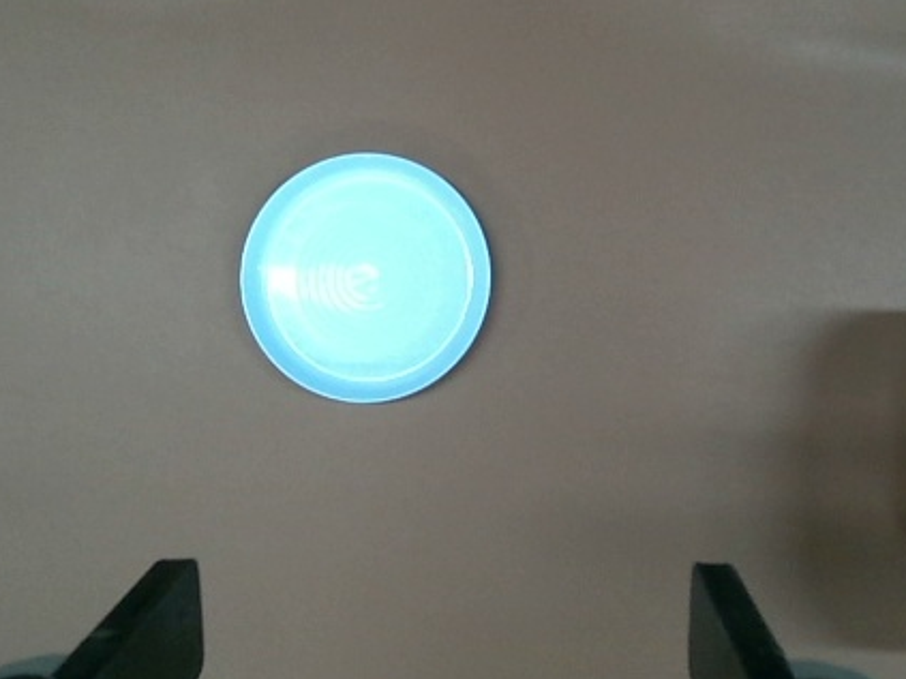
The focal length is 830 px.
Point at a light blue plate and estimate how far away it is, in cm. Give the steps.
Location: (365, 277)
Opposite edges: (240, 278), (489, 278)
Span in the image = 489 - 240 = 249 px
Real span ≈ 18.4 cm
Distance = focal length × real span / span in the image = 830 × 18.4 / 249 = 61.3 cm
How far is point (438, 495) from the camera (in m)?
0.625
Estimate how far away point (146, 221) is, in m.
0.632
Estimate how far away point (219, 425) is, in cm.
62.5
